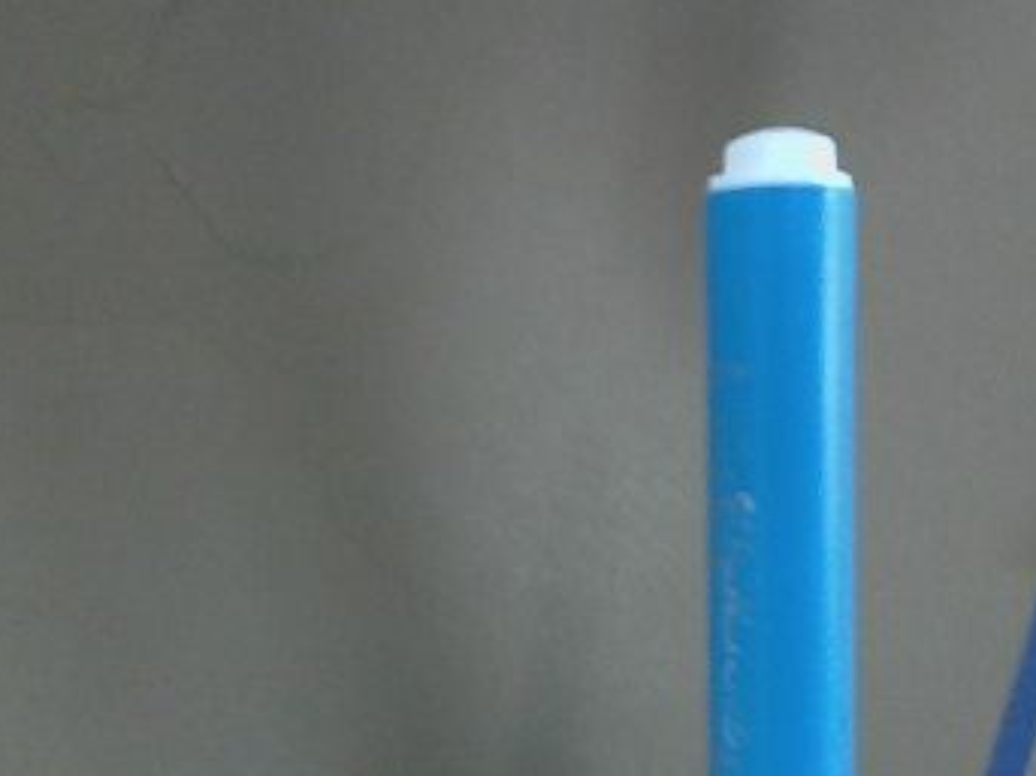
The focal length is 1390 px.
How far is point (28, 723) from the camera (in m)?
0.328
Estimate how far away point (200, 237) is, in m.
0.303
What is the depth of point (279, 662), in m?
0.329
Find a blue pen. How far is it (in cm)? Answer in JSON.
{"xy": [783, 194], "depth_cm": 16.7}
